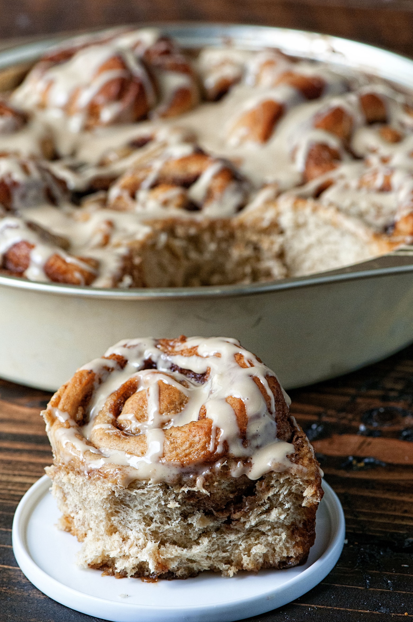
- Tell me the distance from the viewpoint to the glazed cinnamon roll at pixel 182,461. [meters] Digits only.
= 0.330
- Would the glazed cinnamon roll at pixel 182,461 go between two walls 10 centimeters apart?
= Yes
